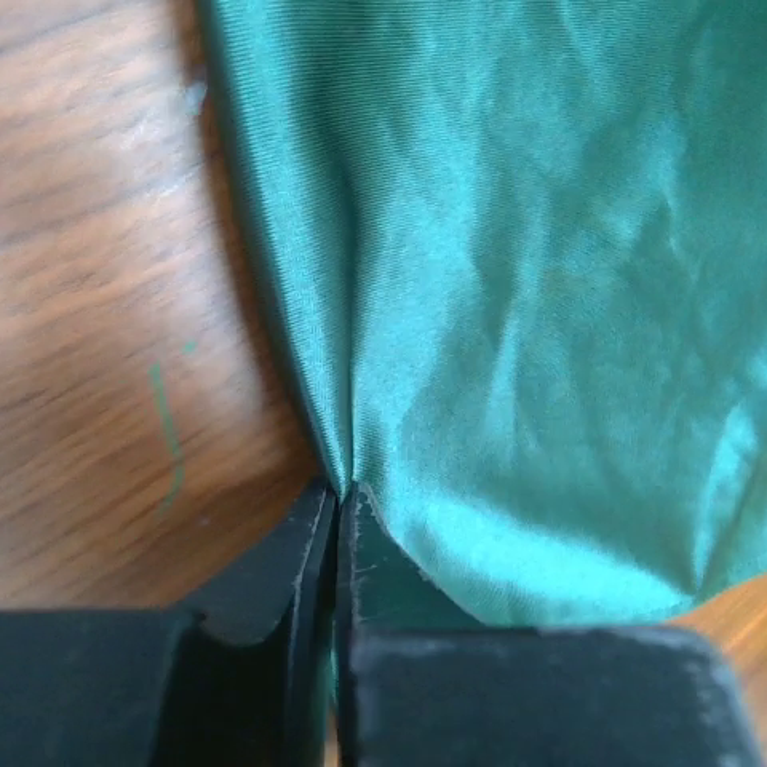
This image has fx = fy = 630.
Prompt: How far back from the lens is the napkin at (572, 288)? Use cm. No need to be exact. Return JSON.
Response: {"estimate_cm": 17}

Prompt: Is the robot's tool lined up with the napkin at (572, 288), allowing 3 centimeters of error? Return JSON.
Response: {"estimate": false}

